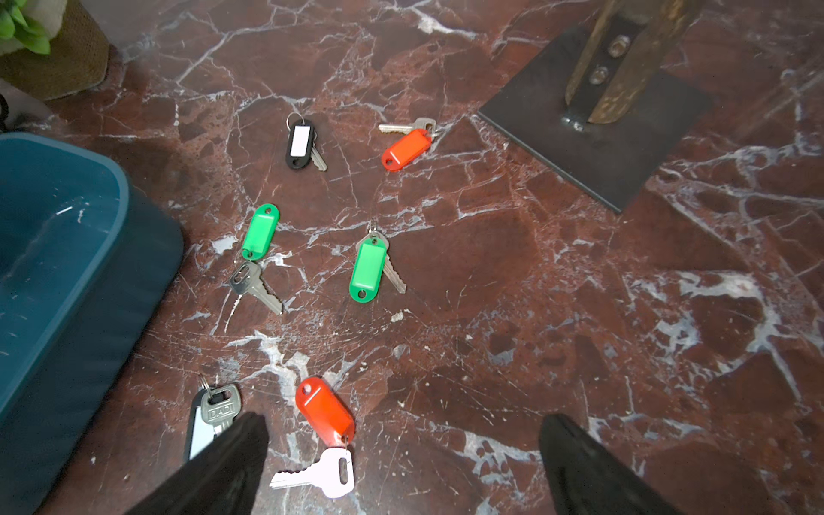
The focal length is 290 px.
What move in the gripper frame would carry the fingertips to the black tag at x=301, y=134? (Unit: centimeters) 9.5 to the left, 6.5 up and 22.4 forward
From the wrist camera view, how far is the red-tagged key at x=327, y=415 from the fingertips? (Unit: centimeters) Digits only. 11.7
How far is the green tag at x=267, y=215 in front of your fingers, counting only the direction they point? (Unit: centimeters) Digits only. 17.2
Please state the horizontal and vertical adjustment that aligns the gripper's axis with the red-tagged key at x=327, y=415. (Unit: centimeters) 5.1 to the left and 8.3 down
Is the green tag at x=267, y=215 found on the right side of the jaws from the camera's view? No
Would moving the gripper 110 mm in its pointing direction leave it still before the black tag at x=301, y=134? Yes
